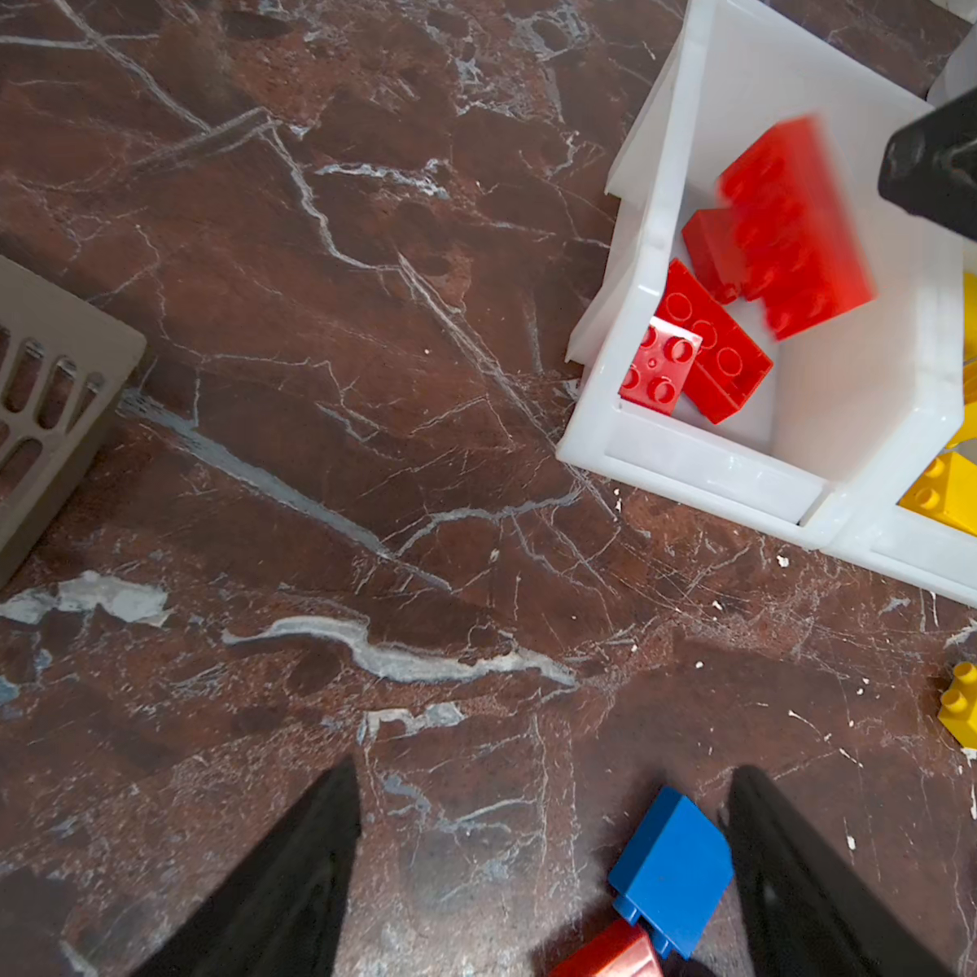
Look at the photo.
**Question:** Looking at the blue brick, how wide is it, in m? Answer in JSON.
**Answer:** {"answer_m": 0.037}

